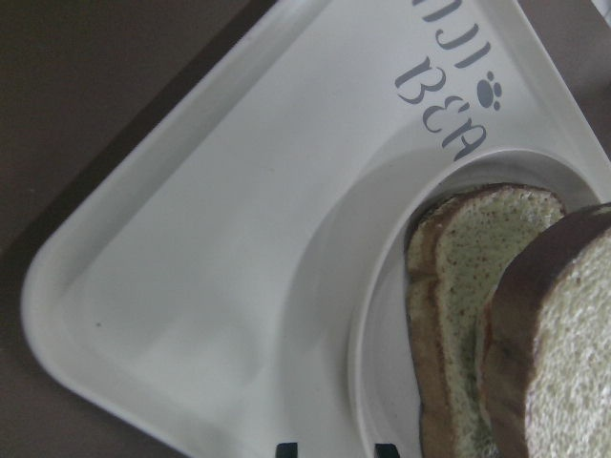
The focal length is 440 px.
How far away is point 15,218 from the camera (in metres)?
0.146

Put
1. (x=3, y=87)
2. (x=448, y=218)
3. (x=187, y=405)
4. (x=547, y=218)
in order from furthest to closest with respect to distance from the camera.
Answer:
1. (x=547, y=218)
2. (x=448, y=218)
3. (x=187, y=405)
4. (x=3, y=87)

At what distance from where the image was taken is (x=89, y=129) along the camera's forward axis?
0.155 m

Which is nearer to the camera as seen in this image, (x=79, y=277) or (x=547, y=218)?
(x=79, y=277)

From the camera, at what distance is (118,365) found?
6.27 inches

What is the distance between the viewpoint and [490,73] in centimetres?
24.3

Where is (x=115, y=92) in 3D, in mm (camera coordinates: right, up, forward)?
(-68, 50, 158)

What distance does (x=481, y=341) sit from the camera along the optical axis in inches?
8.08

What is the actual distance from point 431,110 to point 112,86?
149 millimetres

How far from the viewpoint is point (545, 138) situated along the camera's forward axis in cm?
26.7

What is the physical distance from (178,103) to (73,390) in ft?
0.359

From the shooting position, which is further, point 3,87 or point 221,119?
point 221,119

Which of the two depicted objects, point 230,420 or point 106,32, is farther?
point 230,420

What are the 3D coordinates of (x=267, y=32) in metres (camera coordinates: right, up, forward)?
(-0.016, 0.082, 0.183)

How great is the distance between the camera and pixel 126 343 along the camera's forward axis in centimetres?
16.0

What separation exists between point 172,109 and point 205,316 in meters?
0.080

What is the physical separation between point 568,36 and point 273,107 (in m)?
0.211

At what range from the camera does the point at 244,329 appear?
0.597 feet

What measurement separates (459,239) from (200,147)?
4.79 inches

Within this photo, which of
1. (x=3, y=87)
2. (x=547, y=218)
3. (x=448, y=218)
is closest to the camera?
(x=3, y=87)

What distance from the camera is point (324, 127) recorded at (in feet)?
0.644

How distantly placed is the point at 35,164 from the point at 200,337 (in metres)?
0.084

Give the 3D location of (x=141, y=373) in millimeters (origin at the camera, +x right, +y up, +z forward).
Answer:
(-60, -52, 163)
